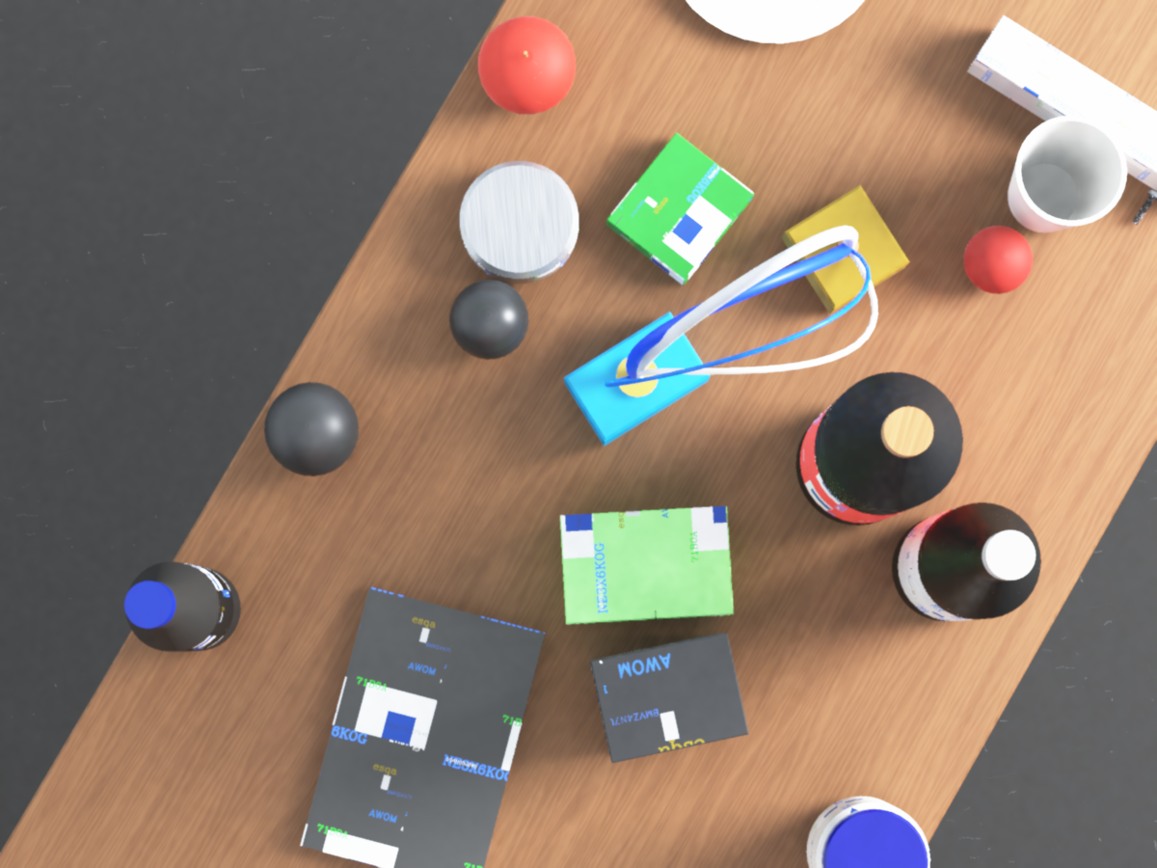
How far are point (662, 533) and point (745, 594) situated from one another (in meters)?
0.097

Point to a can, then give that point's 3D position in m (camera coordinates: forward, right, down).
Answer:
(519, 222), at (1.940, -0.042, -0.151)

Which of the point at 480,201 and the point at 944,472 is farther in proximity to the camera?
the point at 480,201

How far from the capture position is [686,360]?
1.922 metres

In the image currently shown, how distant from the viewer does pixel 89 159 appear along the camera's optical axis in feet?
8.944

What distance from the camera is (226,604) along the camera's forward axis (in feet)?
6.146

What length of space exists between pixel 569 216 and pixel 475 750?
38.6 centimetres

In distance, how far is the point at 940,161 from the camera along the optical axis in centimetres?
197.8

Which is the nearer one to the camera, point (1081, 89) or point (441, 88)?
point (1081, 89)

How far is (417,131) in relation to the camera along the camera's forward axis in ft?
8.950

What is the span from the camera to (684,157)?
1952 millimetres

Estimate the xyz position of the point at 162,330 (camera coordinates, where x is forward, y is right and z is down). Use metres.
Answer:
(2.713, -0.415, -0.103)

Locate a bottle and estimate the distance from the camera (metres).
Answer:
(879,449), 1.679 metres

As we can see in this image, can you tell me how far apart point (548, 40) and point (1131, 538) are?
1032 millimetres

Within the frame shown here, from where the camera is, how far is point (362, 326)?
196.9cm

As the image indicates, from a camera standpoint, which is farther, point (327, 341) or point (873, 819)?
point (327, 341)

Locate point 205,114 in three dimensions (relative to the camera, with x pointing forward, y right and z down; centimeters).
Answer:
(272.9, -37.4, -32.1)

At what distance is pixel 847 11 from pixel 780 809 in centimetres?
57.8

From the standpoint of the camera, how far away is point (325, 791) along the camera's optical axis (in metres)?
1.932
